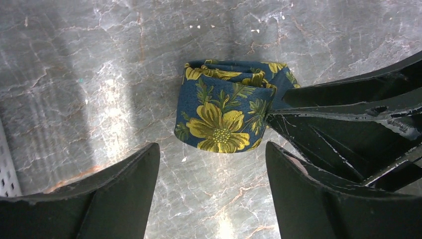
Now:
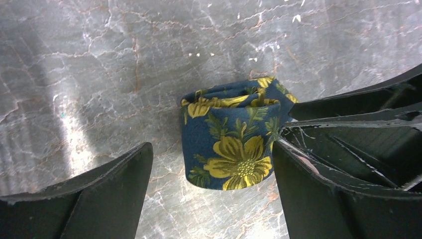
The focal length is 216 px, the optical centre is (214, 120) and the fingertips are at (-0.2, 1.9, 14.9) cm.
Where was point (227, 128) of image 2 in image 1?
[211, 95]
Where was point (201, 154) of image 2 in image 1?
[187, 112]
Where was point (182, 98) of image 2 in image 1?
[185, 63]
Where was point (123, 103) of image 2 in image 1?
[130, 71]
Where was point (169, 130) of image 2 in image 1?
[172, 97]
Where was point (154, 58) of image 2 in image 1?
[156, 30]
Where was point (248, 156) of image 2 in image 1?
[224, 126]
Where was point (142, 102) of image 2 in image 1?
[147, 71]
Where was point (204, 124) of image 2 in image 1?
[194, 87]
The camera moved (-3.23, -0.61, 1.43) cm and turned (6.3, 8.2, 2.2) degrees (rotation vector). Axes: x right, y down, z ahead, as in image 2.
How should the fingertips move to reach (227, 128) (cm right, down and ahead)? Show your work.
Same point in image 1: (211, 95)
Lens distortion: small
Corrected for the turn = (211, 95) rotated by (-6.3, -8.2, -2.2) degrees = (179, 119)
Parallax in x = 179 - 227 = -48 px
Pixels from centre = 179 - 214 = -35 px
Depth = (focal length * move right - pixels from centre * move ahead) / parallax = (216 * (-3.23) - (-35) * 1.43) / (-48) = (-697.68 - (-50.05)) / (-48) = -647.63 / (-48) = 13.5 cm
Right of the camera = (x - centre x) * depth / focal length = (227 - 214) * 13.5 / 216 = 0.8 cm
Down from the camera = (y - centre y) * depth / focal length = (128 - 120) * 13.5 / 216 = 0.5 cm
Offset = (right, down, depth) - fingertips = (0.8, 0.5, 13.5) - (-0.2, 1.9, 14.9) = (1.0, -1.4, -1.4) cm
Is that point where the fingertips would close? no
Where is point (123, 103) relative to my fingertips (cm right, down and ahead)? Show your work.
Same point in image 1: (130, 71)
Lens distortion: small
Corrected for the turn = (130, 71) rotated by (-6.3, -8.2, -2.2) degrees = (93, 97)
Parallax in x = 93 - 123 = -30 px
Pixels from centre = 93 - 214 = -121 px
Depth = (focal length * move right - pixels from centre * move ahead) / parallax = (216 * (-3.23) - (-121) * 1.43) / (-30) = (-697.68 - (-173.03)) / (-30) = -524.65 / (-30) = 17.5 cm
Right of the camera = (x - centre x) * depth / focal length = (123 - 214) * 17.5 / 216 = -7.4 cm
Down from the camera = (y - centre y) * depth / focal length = (103 - 120) * 17.5 / 216 = -1.4 cm
Offset = (right, down, depth) - fingertips = (-7.4, -1.4, 17.5) - (-0.2, 1.9, 14.9) = (-7.2, -3.3, 2.6) cm
Is that point where the fingertips would close? no
